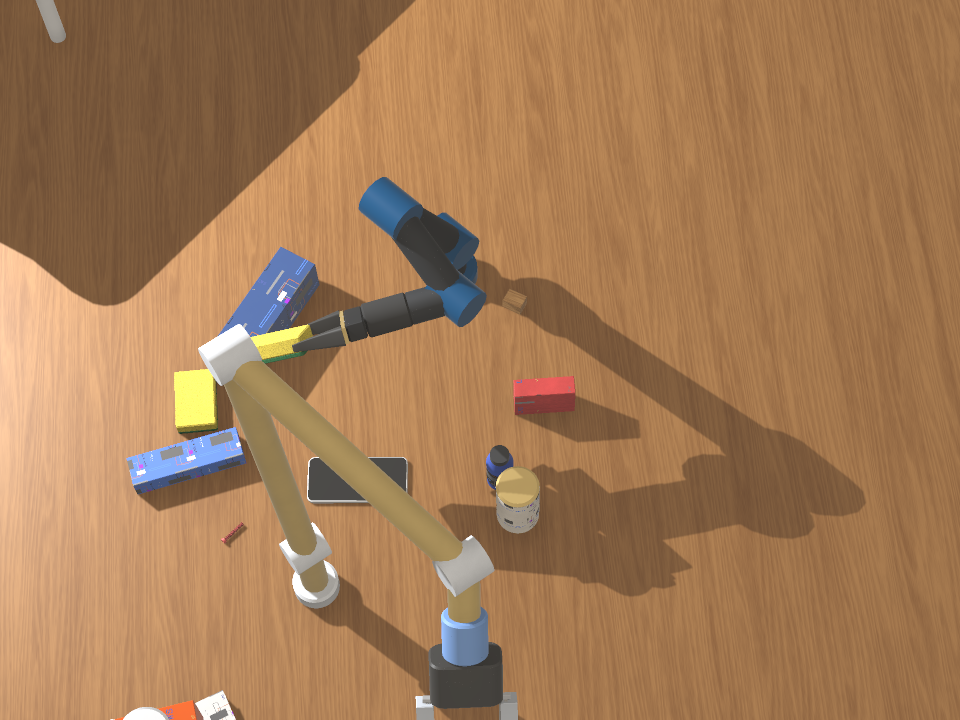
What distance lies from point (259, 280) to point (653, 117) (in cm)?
74.1

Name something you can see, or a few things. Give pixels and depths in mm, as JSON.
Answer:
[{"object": "block", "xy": [514, 301], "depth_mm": 3094}, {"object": "bottle", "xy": [497, 463], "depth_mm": 2898}]

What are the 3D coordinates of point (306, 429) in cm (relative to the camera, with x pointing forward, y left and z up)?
(229.8, 20.9, -8.4)

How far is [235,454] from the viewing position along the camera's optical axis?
2977 mm

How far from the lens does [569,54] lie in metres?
3.328

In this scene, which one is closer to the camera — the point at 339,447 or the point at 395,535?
the point at 339,447

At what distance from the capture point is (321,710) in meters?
2.840

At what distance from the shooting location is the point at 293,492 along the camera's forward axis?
2.586 m

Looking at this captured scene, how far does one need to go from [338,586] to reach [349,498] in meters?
0.148

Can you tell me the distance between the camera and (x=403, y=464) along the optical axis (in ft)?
9.832

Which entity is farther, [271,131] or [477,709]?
[271,131]

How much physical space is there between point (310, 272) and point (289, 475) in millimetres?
601

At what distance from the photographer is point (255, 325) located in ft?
9.949

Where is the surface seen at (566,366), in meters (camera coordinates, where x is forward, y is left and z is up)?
(3.073, -0.139, -0.010)

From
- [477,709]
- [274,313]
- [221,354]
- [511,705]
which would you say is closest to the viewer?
[221,354]

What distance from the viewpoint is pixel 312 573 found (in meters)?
2.803

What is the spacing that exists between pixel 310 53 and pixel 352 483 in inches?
48.83

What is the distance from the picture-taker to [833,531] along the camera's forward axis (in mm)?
2944
